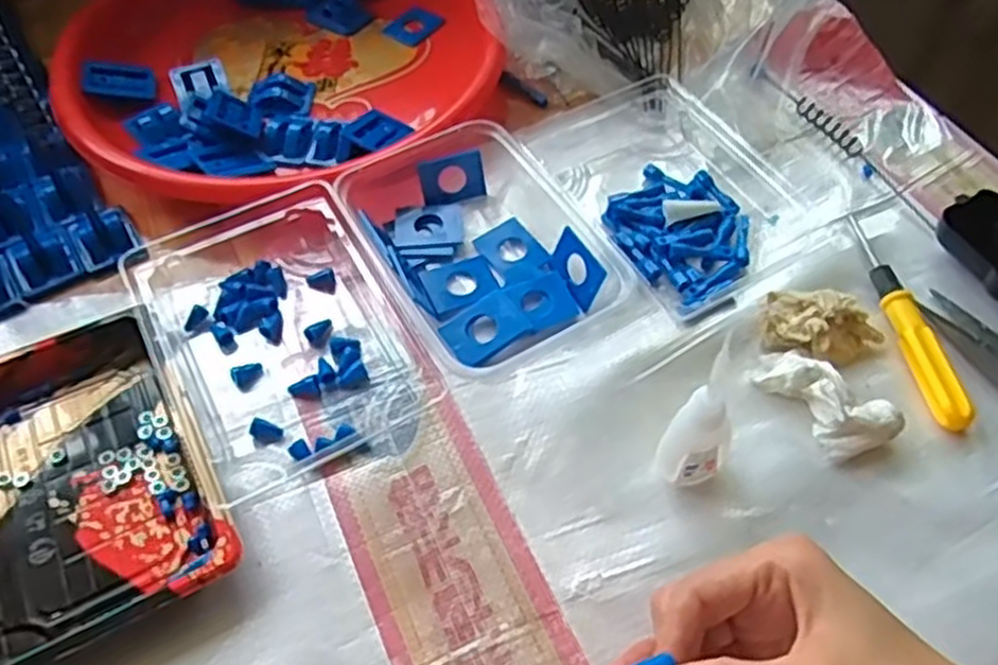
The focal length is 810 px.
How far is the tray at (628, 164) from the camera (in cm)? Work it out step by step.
Endpoints: (577, 107), (745, 296)
Physical size ≈ 15.9 cm
Apparent size = √((745 - 577)² + (296 - 107)²) = 253 px
Depth = focal length · physical size / apparent size = 810 · 15.9 / 253 = 50.9 cm
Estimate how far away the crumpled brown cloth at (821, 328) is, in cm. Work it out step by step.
Endpoints: (759, 312), (885, 340)
Physical size ≈ 6.9 cm
Apparent size = √((885 - 759)² + (340 - 312)²) = 129 px
Depth = focal length · physical size / apparent size = 810 · 6.9 / 129 = 43.3 cm
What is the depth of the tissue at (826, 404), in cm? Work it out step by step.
Endpoints: (777, 353), (875, 449)
Physical size ≈ 6.9 cm
Apparent size = √((875 - 777)² + (449 - 353)²) = 137 px
Depth = focal length · physical size / apparent size = 810 · 6.9 / 137 = 40.8 cm
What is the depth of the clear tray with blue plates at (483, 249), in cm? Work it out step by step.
Endpoints: (405, 146), (545, 343)
Physical size ≈ 14.0 cm
Apparent size = √((545 - 405)² + (343 - 146)²) = 242 px
Depth = focal length · physical size / apparent size = 810 · 14.0 / 242 = 46.9 cm
